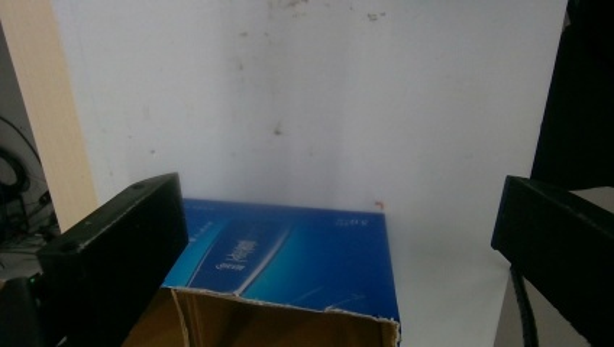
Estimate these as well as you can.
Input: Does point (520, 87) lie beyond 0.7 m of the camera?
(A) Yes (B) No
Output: B
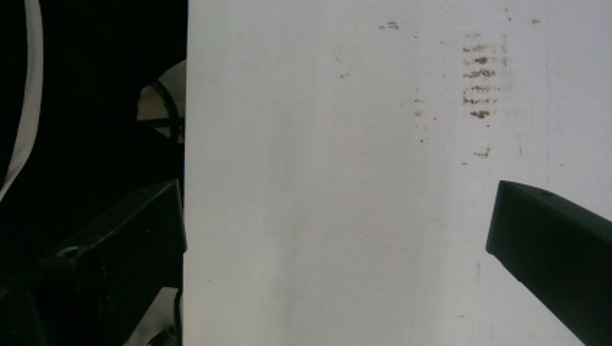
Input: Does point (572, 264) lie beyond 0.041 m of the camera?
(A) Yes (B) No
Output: A
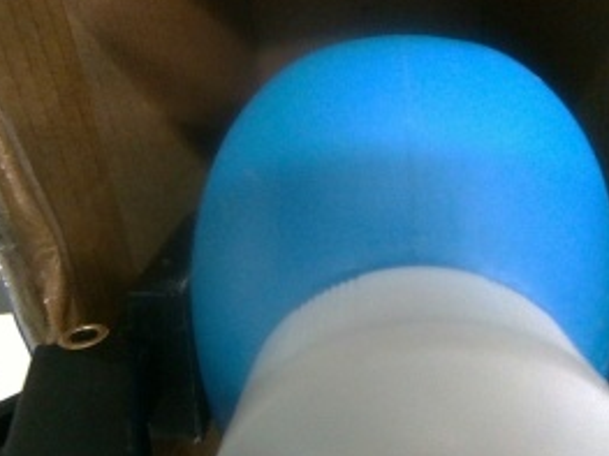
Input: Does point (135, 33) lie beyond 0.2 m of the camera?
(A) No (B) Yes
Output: A
